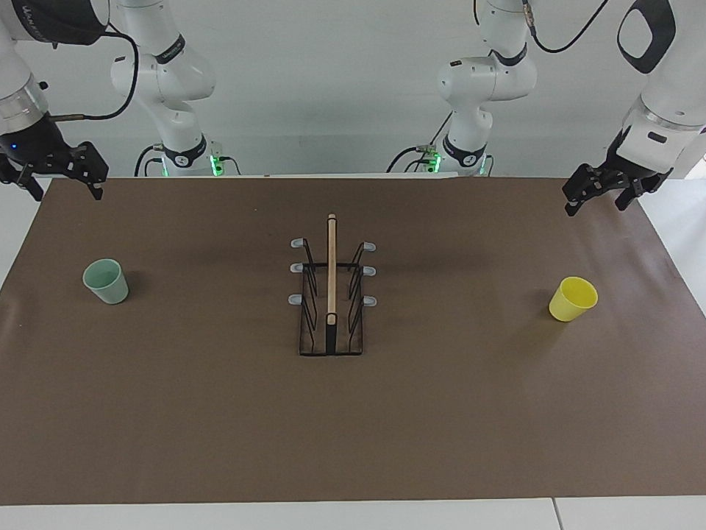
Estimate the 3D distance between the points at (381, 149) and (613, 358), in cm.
128.0
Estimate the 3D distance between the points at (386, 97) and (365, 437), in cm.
135.0
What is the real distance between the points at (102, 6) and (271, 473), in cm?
75.3
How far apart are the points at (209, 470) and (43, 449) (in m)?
0.311
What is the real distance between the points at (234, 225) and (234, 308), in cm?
24.0
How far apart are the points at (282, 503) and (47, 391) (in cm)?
51.0
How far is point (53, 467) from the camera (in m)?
0.808
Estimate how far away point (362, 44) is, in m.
1.589
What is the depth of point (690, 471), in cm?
82.7
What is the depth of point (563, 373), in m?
0.927
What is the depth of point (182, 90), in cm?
110.1
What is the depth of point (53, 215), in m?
1.146
